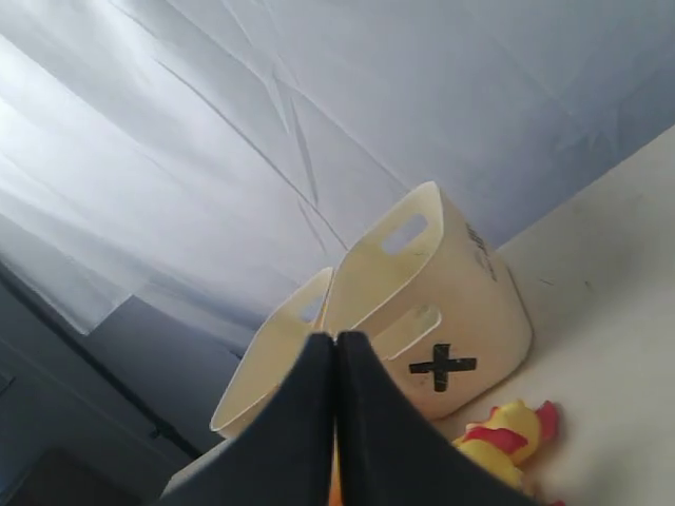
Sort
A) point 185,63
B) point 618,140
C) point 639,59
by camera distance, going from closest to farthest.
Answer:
point 639,59
point 618,140
point 185,63

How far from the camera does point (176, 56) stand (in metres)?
0.838

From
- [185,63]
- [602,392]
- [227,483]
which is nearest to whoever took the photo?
[227,483]

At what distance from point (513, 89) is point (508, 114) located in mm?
37

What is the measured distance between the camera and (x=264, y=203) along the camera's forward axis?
0.944 metres

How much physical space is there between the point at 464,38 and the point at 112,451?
61.83 inches

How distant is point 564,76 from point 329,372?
2.433ft

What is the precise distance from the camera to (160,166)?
37.55 inches

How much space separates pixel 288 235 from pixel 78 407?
3.278 feet

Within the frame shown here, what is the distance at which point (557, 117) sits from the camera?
75.3cm

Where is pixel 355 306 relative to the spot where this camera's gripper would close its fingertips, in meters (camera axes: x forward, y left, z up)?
(0.532, -0.024, -0.061)

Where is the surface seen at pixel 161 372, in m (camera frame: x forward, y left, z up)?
(1.307, 0.434, -0.353)

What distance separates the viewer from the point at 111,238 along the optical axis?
3.555ft

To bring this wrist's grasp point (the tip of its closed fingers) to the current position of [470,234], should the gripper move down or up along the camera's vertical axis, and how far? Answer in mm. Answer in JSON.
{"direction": "up", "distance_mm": 30}

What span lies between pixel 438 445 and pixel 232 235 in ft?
3.125

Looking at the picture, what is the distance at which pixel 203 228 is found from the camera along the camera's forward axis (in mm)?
1008

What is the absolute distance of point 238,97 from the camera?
2.776 feet

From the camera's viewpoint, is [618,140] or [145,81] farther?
[145,81]

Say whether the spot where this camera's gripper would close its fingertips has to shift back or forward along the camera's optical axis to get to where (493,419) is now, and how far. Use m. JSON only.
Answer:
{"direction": "forward", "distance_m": 0.310}

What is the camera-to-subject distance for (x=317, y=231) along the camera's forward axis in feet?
3.117

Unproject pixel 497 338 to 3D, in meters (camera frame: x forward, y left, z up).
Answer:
(0.493, -0.153, -0.102)

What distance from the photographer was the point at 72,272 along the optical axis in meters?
1.167

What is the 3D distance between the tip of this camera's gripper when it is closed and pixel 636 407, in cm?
34.6

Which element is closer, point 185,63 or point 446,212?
point 446,212

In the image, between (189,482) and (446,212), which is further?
(446,212)

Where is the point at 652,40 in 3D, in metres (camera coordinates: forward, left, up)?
(0.678, -0.409, 0.247)

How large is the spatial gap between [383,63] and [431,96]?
87 mm
